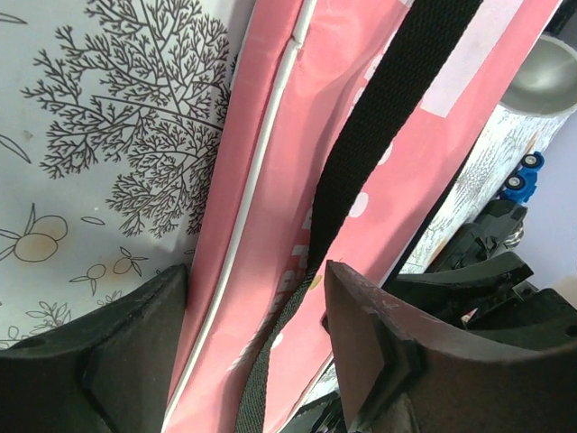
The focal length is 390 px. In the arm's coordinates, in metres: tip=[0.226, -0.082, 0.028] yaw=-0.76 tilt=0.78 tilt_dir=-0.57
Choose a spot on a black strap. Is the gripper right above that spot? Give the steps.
Black strap: at (392, 117)
Going straight down, the gripper lands at: (256, 269)
Gap right in the image ≈ 0.051 m
Gap up in the image ≈ 0.051 m
Image right, in the arm's axes = (cos(yaw), sin(yaw)) = (cos(-0.76), sin(-0.76)) = (0.725, -0.689)
Image up, in the arm's axes = (-sin(yaw), cos(yaw)) = (0.689, 0.725)
Move = gap right * image right + gap up * image up = 0.051 * (0.725, -0.689) + 0.051 * (0.689, 0.725) = (0.072, 0.002) m
Target = tip + move = (0.226, -0.082) + (0.072, 0.002) = (0.298, -0.080) m
Distance to move = sqrt(0.072^2 + 0.002^2) = 0.072 m
Lined up (within 0.02 m)? 0.072 >= 0.02, so no
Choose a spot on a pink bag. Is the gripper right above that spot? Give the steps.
Pink bag: at (306, 162)
Going straight down, the gripper lands at: (256, 269)
Gap right in the image ≈ 0.023 m
Gap up in the image ≈ 0.038 m
Image right, in the arm's axes = (cos(yaw), sin(yaw)) = (cos(-0.76), sin(-0.76)) = (0.725, -0.689)
Image up, in the arm's axes = (-sin(yaw), cos(yaw)) = (0.689, 0.725)
Move = gap right * image right + gap up * image up = 0.023 * (0.725, -0.689) + 0.038 * (0.689, 0.725) = (0.043, 0.012) m
Target = tip + move = (0.226, -0.082) + (0.043, 0.012) = (0.269, -0.070) m
Distance to move = sqrt(0.043^2 + 0.012^2) = 0.045 m
Lined up (within 0.02 m)? 0.045 >= 0.02, so no
